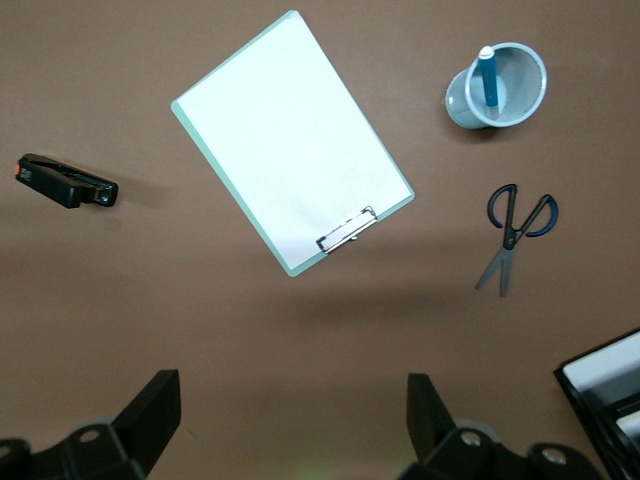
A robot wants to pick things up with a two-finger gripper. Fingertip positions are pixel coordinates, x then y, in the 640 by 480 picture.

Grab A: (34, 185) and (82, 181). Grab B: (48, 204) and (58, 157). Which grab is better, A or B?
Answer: B

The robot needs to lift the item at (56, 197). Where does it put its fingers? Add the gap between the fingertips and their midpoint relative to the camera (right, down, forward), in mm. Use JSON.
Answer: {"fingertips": [[52, 207], [58, 157]], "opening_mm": 71, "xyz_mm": [-373, -83, 536]}

